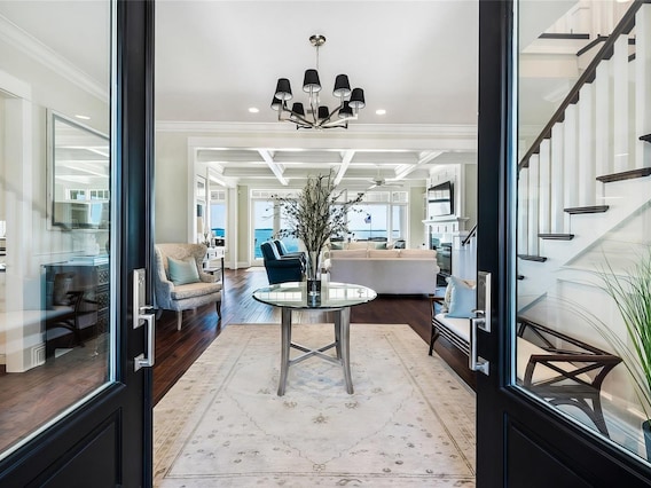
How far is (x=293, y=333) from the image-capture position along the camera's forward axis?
158 inches

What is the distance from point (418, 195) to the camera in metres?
10.9

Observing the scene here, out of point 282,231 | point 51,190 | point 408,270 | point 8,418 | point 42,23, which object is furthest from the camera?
point 408,270

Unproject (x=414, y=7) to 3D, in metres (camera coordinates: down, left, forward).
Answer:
(-1.76, -0.66, 2.59)

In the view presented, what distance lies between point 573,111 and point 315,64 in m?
2.30

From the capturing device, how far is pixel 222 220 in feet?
34.6

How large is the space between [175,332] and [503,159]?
4.03 m

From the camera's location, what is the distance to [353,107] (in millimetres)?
3450

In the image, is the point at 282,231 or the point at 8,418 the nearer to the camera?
the point at 8,418

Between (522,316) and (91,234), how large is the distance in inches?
74.4

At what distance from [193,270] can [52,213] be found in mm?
2421

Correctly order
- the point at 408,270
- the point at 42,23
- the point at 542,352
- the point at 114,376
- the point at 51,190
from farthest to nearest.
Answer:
the point at 408,270 → the point at 51,190 → the point at 42,23 → the point at 542,352 → the point at 114,376

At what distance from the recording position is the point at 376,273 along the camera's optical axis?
6341 millimetres

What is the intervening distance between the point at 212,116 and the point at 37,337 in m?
3.94

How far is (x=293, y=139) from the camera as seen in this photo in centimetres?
541

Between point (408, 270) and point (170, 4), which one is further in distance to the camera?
point (408, 270)

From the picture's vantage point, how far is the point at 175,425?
212 cm

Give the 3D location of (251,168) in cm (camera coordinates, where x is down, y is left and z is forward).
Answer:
(-200, 198, 906)

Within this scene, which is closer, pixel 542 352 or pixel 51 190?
pixel 542 352

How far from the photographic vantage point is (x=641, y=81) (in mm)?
1617

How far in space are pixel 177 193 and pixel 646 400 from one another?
5.63 metres

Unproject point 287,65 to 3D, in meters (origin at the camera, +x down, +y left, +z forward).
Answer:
(-1.81, 0.40, 3.48)

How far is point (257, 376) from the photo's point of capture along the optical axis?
2.87 meters
